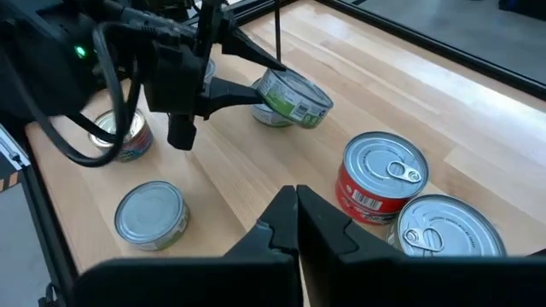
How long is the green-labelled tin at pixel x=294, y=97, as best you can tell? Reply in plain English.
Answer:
Looks like 3.1 inches.
